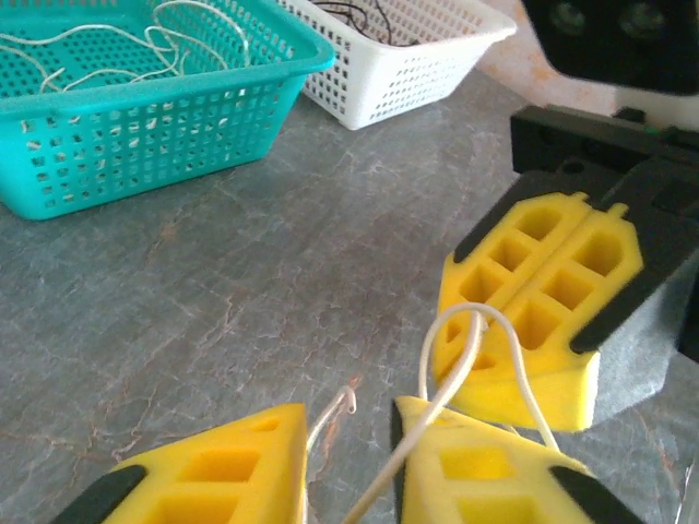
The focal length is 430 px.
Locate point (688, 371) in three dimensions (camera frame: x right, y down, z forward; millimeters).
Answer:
(276, 87, 341)

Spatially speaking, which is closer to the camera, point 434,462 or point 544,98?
point 434,462

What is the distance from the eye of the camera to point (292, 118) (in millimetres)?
438

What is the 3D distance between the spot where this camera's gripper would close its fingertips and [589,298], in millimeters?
63

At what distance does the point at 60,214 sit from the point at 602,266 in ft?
1.019

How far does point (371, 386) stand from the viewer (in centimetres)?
26.5

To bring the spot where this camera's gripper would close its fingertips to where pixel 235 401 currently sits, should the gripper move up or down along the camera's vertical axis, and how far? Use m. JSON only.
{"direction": "down", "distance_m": 0.042}

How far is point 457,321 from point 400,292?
0.670 feet

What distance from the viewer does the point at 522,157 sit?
0.152 meters

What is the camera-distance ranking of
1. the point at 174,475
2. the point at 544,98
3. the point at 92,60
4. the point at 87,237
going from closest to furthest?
the point at 174,475 < the point at 87,237 < the point at 92,60 < the point at 544,98

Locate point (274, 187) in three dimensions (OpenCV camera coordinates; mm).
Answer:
(-59, -64, 364)

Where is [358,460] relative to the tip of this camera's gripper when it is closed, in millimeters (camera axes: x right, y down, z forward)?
(7, 73, 141)

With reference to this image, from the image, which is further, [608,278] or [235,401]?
[235,401]

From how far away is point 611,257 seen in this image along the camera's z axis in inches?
4.21

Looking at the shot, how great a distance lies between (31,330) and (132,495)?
22.9 centimetres

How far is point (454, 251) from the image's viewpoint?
130 mm

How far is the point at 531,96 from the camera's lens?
2.232 ft

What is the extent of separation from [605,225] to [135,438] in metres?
0.224

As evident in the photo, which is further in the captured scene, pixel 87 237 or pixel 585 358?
pixel 87 237

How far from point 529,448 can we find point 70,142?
0.265 metres

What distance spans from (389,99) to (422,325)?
242mm

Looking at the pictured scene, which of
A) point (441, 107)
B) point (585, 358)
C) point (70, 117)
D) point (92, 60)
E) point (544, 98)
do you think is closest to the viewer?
point (585, 358)

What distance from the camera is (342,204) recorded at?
1.214 ft

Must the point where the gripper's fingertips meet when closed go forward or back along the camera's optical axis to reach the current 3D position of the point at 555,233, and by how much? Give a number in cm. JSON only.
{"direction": "forward", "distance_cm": 2.1}

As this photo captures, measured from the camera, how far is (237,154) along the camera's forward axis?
0.352 m

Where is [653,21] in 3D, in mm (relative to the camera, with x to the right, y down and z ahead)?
(63, -49, 87)

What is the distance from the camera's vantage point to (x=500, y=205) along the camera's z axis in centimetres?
13.0
